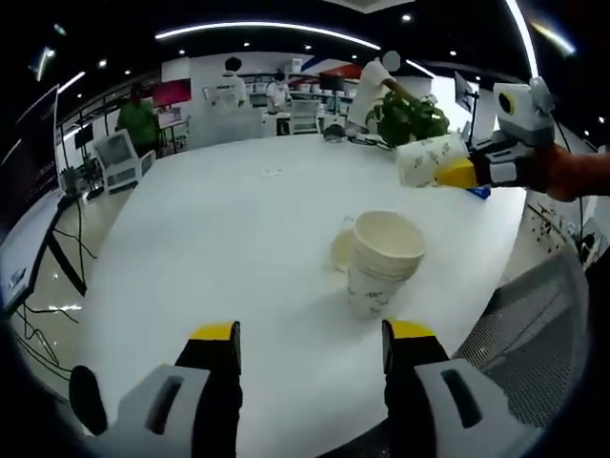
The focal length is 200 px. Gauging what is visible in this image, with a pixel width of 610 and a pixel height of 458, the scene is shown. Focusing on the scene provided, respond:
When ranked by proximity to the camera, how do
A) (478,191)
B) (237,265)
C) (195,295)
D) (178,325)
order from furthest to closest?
(478,191)
(237,265)
(195,295)
(178,325)

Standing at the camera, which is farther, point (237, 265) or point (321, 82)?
point (321, 82)

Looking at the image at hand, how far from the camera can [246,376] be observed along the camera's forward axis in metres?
0.15

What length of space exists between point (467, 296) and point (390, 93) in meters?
0.88

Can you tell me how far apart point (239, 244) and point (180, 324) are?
0.538 ft

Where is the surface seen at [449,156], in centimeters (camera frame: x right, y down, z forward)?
(15.6, -8.0, 17.6)

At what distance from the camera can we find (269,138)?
3.342 ft

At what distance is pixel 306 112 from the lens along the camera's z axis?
2.63m

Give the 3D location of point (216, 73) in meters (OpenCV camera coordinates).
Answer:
(-1.853, -3.067, 2.806)

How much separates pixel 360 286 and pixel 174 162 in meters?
0.93

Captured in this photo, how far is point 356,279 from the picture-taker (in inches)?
7.32

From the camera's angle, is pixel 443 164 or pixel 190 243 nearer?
pixel 443 164

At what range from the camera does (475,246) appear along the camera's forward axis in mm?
330

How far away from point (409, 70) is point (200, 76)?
18.194ft

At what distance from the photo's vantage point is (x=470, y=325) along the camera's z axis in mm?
190

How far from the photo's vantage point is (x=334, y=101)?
11.685ft

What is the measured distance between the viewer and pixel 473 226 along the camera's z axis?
0.39 meters

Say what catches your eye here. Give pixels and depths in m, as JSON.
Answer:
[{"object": "white table", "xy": [210, 219], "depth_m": 0.372}, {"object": "single paper cup", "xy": [427, 159], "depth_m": 0.187}, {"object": "potted plant", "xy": [406, 114], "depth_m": 0.627}]
